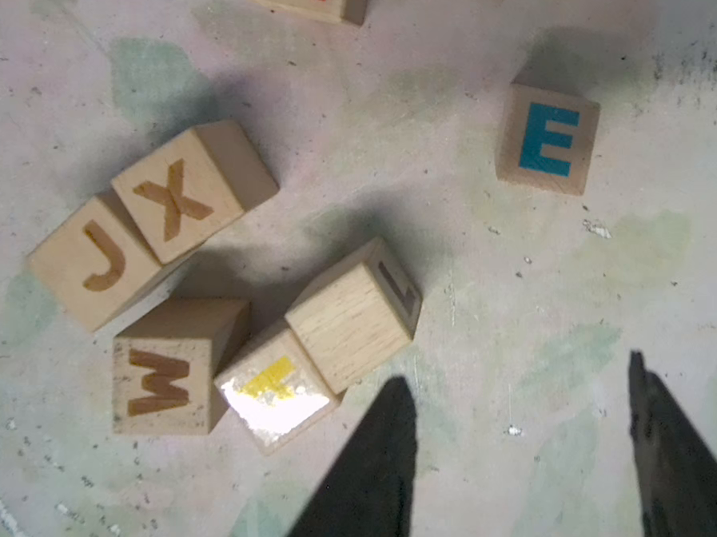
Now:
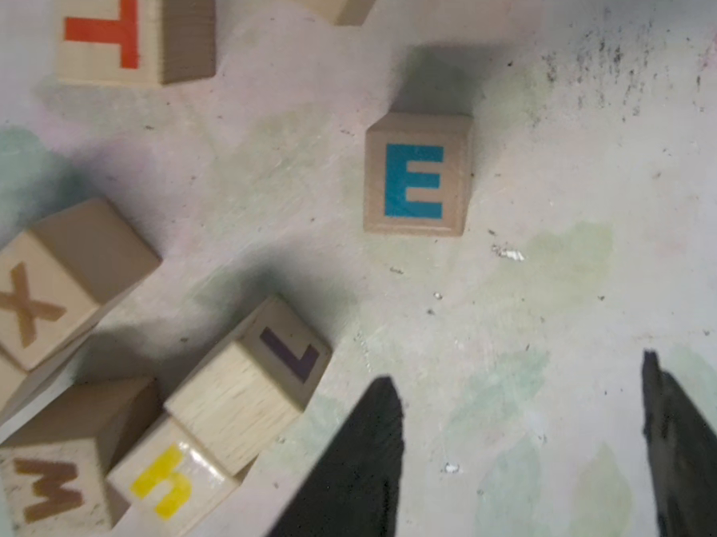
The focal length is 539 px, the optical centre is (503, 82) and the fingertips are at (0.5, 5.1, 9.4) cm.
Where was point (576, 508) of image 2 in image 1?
[624, 486]
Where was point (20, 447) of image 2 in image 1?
[138, 338]
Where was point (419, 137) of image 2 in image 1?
[560, 100]
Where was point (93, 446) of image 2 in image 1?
[209, 347]
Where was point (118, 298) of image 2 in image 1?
[243, 215]
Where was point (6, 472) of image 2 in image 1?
[120, 362]
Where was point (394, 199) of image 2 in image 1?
[530, 152]
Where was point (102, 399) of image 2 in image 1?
[212, 308]
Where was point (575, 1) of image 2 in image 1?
[687, 12]
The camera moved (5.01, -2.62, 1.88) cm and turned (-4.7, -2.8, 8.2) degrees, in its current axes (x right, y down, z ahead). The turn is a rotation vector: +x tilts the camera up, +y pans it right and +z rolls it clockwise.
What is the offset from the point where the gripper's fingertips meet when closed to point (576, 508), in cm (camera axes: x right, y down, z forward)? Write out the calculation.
Match in image 1: (624, 486)
Lens distortion: small
With the camera's turn undone = (624, 486) rotated by (4.7, 2.8, -8.2) degrees = (696, 404)
Disparity in x = 696 - 576 = 120 px
Pixels from centre = 696 - 503 = 193 px
Depth = (focal length * move right - pixels from centre * move ahead) / disparity = (539 * 5.01 - 193 * 1.88) / 120 = (2700.39 - 362.84) / 120 = 2337.55 / 120 = 19.5 cm
Right of the camera ≈ 2.6 cm
Down from the camera ≈ 14.4 cm
From the fingertips = (right, down, depth) - fingertips = (2.6, 14.4, 19.5) - (0.5, 5.1, 9.4) = (2.1, 9.3, 10.1) cm
Between the fingers? no
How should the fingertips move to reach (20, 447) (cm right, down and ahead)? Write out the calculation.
Match in image 1: (138, 338)
Lens distortion: small
With the camera's turn undone = (138, 338) rotated by (4.7, 2.8, -8.2) degrees = (222, 323)
Disparity in x = 222 - 20 = 202 px
Pixels from centre = 222 - 503 = -281 px
Depth = (focal length * move right - pixels from centre * move ahead) / disparity = (539 * 5.01 - (-281) * 1.88) / 202 = (2700.39 - (-528.28)) / 202 = 3228.67 / 202 = 16.0 cm
Right of the camera ≈ -14.5 cm
Down from the camera ≈ 10.1 cm
From the fingertips = (right, down, depth) - fingertips = (-14.5, 10.1, 16.0) - (0.5, 5.1, 9.4) = (-15.0, 5.0, 6.6) cm
Between the fingers? no
